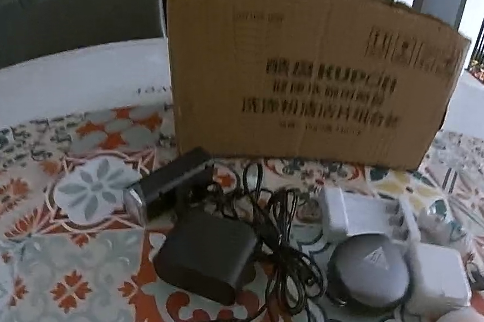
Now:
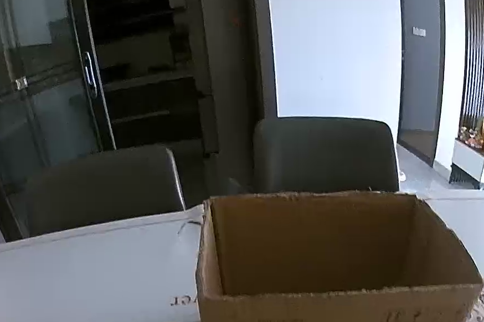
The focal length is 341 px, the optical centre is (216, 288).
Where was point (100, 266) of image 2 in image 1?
[66, 75]
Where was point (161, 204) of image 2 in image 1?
[140, 34]
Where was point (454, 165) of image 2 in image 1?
hidden
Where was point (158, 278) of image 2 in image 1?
[124, 77]
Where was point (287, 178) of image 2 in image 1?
hidden
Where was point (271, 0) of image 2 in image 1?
out of view
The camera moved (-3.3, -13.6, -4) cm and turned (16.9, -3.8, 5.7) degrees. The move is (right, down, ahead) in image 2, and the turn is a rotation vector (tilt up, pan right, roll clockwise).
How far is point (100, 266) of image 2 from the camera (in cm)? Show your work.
Match in image 1: (66, 75)
Lens distortion: too large to triangulate
Estimated depth ≈ 54.7 cm
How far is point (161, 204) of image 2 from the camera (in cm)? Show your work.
Match in image 1: (140, 34)
Lens distortion: too large to triangulate
Estimated depth ≈ 68.2 cm
